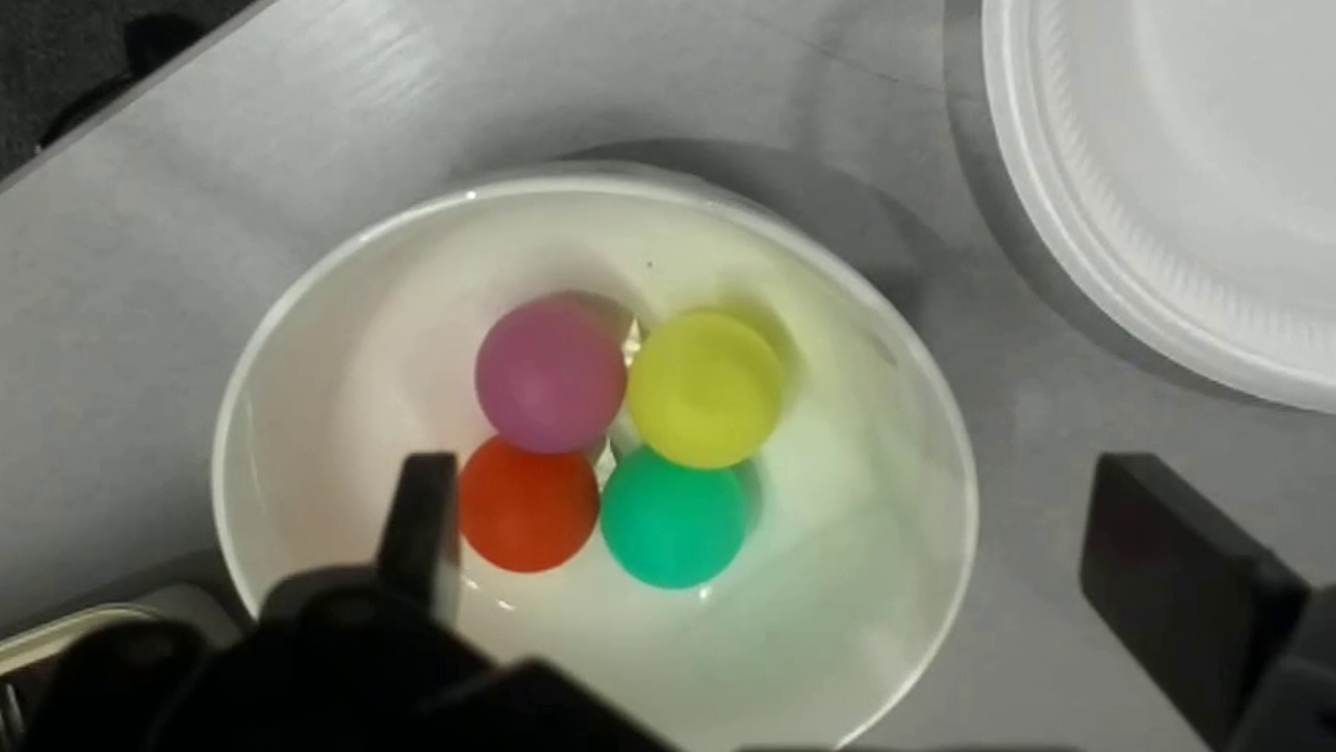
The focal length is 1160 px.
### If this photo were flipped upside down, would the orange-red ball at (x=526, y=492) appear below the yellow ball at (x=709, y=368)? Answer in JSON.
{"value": "no"}

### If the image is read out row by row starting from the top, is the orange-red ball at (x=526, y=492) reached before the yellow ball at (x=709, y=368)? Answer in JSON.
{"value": "no"}

